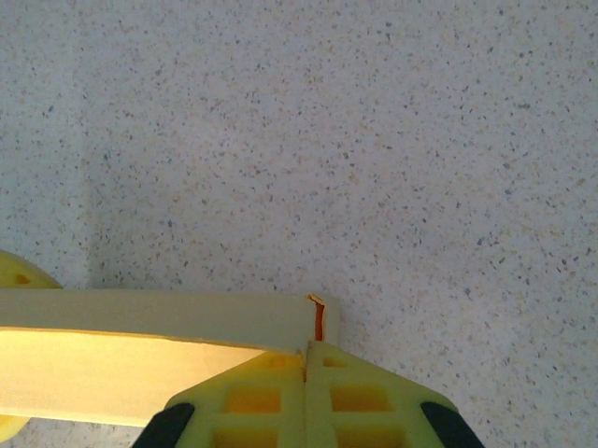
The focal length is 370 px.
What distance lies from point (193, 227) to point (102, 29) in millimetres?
184

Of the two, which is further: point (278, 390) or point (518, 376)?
point (518, 376)

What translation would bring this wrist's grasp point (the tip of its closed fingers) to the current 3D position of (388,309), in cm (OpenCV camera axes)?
(5.0, 1.4, 12.2)

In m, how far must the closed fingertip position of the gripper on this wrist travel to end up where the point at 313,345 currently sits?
0.009

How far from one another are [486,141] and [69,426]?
1.023 ft

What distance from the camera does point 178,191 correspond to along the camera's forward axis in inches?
9.67

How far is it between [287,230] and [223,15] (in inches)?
6.94

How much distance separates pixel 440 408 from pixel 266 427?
2.9cm

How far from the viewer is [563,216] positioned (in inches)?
8.59

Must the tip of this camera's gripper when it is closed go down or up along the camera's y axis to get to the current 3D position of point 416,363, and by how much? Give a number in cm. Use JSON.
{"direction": "down", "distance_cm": 4.3}

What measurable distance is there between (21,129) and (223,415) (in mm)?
304

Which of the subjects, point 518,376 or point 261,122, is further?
point 261,122

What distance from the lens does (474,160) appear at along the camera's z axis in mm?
231

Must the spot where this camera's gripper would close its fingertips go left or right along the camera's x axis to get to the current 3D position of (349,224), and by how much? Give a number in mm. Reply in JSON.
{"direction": "right", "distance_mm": 30}

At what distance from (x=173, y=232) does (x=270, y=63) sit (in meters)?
0.138

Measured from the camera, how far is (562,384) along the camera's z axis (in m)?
0.198

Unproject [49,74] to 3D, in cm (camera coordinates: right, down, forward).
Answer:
(-19.3, -11.9, 27.9)

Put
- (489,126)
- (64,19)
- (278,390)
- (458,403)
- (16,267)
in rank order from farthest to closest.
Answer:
1. (64,19)
2. (489,126)
3. (458,403)
4. (16,267)
5. (278,390)

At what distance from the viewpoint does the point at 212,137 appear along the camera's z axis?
0.829 ft

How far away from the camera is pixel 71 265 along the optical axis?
0.789ft

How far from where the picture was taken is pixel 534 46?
9.68 inches

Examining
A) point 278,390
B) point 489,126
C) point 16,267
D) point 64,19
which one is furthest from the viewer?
point 64,19

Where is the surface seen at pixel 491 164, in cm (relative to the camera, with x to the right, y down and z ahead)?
(12.0, -4.0, 23.0)

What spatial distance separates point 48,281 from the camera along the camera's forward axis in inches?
7.15

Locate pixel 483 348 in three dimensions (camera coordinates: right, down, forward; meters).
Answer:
(0.104, 0.069, 0.206)

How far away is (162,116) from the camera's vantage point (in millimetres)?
261

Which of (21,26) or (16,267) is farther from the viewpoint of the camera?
(21,26)
